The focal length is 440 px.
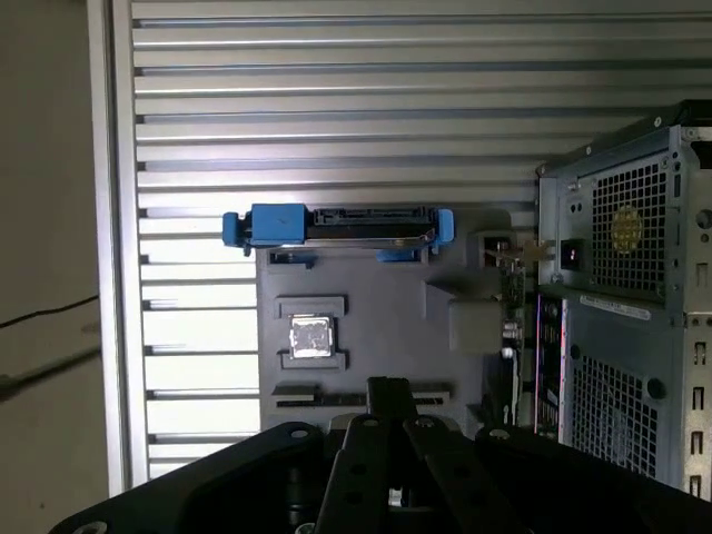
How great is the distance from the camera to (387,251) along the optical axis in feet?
1.177

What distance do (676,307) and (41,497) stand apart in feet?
5.139

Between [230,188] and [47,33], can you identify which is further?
[47,33]

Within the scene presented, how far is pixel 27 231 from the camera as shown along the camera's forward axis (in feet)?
3.877

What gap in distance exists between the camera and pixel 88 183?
1179 millimetres

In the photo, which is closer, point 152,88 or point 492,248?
point 492,248

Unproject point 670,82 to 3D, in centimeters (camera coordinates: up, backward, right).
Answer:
(16.2, -37.2, 26.8)

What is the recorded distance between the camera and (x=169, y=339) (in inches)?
14.85

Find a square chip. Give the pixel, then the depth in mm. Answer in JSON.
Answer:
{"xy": [309, 337], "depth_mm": 359}

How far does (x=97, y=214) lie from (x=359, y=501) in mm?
375

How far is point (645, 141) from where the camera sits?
24.1cm

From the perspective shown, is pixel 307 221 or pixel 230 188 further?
pixel 230 188

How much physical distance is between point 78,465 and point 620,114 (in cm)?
146.7

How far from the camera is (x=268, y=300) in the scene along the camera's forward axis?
367mm

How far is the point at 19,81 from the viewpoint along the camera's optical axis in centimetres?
116.6

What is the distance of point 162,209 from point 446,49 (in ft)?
0.907

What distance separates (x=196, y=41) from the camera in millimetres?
366

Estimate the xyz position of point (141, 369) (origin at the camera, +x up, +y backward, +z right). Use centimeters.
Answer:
(-8.4, -37.7, -18.6)
